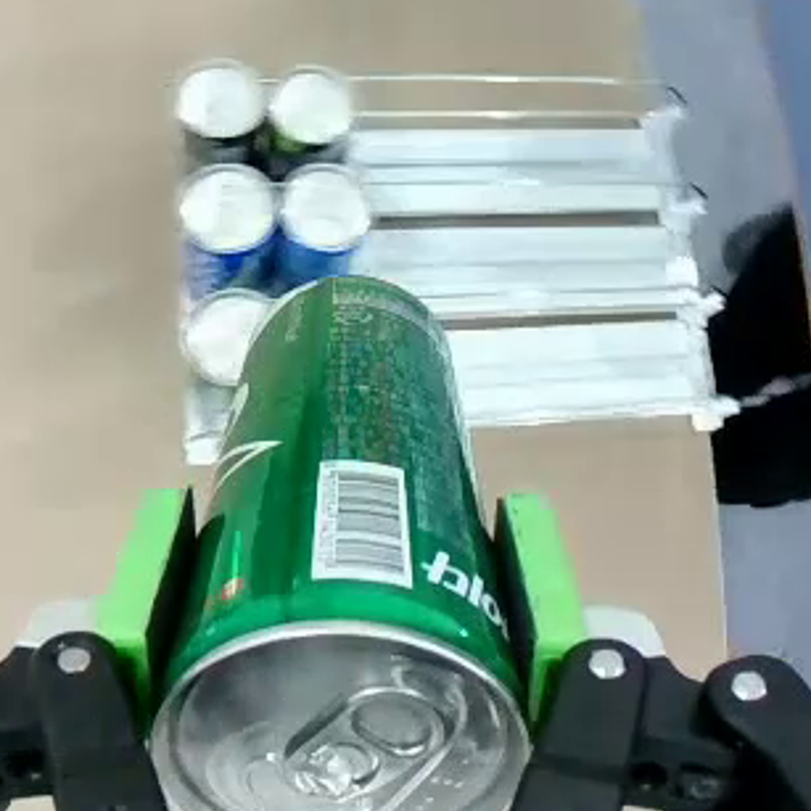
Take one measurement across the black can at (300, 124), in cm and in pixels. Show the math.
Actual size ≈ 5.0 cm
Edge pixels: (268, 124), (352, 124)
Size in pixels = 352 − 268 = 84 px
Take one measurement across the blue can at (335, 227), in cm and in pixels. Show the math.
Actual size ≈ 4.8 cm
Edge pixels: (281, 227), (368, 227)
Size in pixels = 368 − 281 = 87 px
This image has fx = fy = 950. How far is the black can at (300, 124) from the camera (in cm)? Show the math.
Distance = focal length × actual size / size in pixels = 950 × 5.0 / 84 = 56.5 cm
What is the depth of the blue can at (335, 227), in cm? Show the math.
Distance = focal length × actual size / size in pixels = 950 × 4.8 / 87 = 52.4 cm
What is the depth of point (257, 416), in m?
0.168
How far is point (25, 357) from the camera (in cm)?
61.6
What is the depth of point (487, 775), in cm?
11.4
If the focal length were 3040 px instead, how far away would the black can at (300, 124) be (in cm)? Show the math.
Distance = focal length × actual size / size in pixels = 3040 × 5.0 / 84 = 181.0 cm
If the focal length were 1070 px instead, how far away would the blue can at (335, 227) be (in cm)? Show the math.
Distance = focal length × actual size / size in pixels = 1070 × 4.8 / 87 = 59.0 cm
